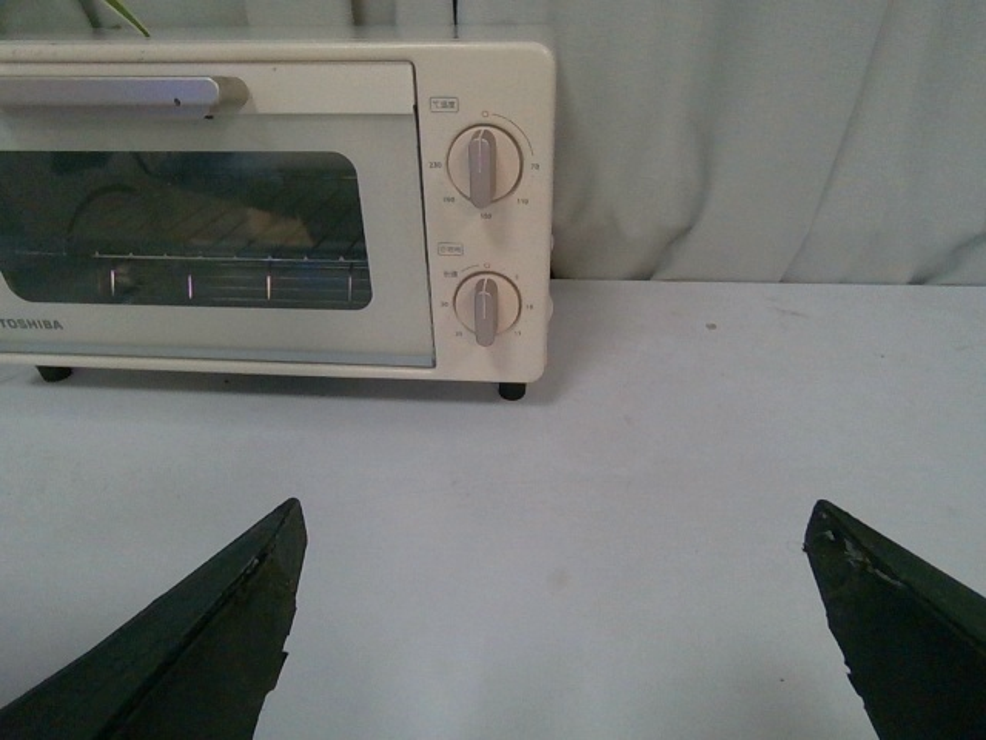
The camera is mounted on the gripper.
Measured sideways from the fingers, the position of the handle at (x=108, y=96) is 7 in left.
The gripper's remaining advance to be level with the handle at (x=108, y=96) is 9 in.
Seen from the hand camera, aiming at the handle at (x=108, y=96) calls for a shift up.
